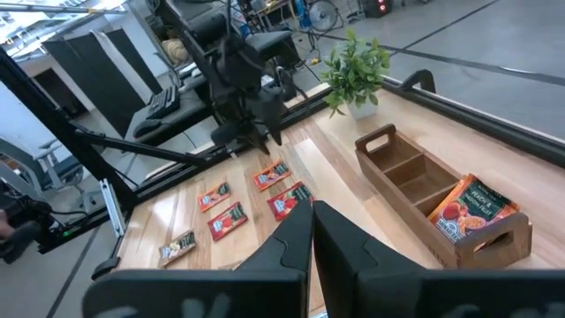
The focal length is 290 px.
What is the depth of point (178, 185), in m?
0.764
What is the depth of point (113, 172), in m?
0.722
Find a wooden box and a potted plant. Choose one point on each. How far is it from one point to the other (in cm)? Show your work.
Wooden box: at (415, 180), depth ≈ 42.1 cm
Potted plant: at (357, 65), depth ≈ 55.8 cm
Offset in the image plane ≈ 22.0 cm
Depth offset = 55.8 − 42.1 = 13.7 cm
Distance = √(offset in the image plane² + depth offset²) = √(22.0² + 13.7²) = 25.9 cm
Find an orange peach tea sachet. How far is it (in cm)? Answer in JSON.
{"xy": [473, 207], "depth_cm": 30.1}
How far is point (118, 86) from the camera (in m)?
4.132
